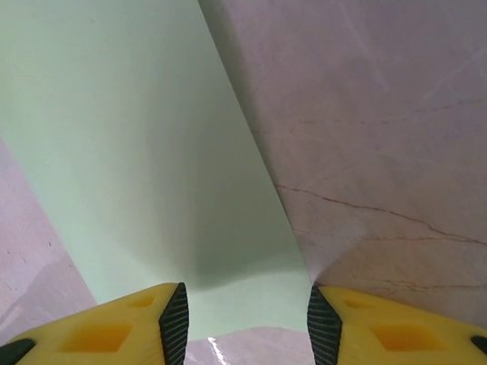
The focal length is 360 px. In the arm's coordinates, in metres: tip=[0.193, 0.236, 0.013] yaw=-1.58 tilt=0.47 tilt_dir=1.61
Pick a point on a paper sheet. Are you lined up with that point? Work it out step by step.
Paper sheet: at (89, 60)
Going straight down, the gripper lands at: (258, 284)
Offset right in the picture ≈ -0.046 m
Offset up in the picture ≈ 0.057 m
Picture right, in the arm's axes = (cos(yaw), sin(yaw)) = (cos(-1.58), sin(-1.58)) = (-0.009, -1.000)
Picture up, in the arm's axes = (-sin(yaw), cos(yaw)) = (1.000, -0.009)
Move = offset right × picture right + offset up × picture up = -0.046 × (-0.009, -1.000) + 0.057 × (1.000, -0.009) = (0.057, 0.045) m
Goal = tip + move = (0.193, 0.236) + (0.057, 0.045) = (0.250, 0.281) m
Distance to move = √(0.057² + 0.045²) = 0.073 m
Lined up (within 0.02 m)? 0.073 ≥ 0.02, so no
